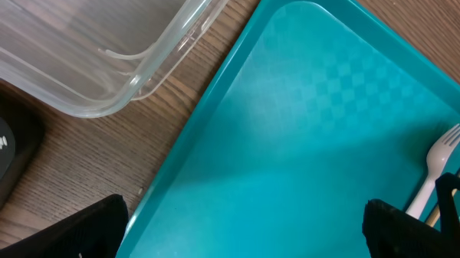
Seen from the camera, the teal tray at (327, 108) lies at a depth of 23.4 cm.
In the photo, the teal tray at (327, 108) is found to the right of the gripper.
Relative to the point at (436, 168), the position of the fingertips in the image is lower.
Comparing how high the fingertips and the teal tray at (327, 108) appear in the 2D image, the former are lower.
